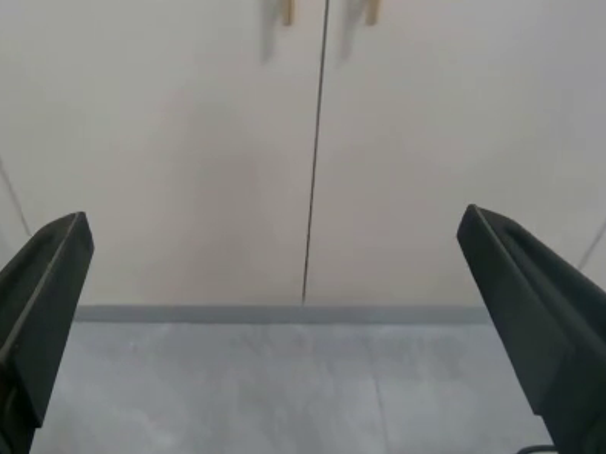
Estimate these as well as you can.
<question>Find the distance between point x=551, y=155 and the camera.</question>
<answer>Roughly 63.5 cm from the viewpoint.</answer>
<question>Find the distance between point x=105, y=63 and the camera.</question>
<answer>Roughly 50.7 cm from the viewpoint.</answer>
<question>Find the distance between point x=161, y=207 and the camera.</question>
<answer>Roughly 63.7 cm from the viewpoint.</answer>
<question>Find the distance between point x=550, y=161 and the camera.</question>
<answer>Roughly 64.0 cm from the viewpoint.</answer>
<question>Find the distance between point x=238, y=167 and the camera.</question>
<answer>Roughly 60.8 cm from the viewpoint.</answer>
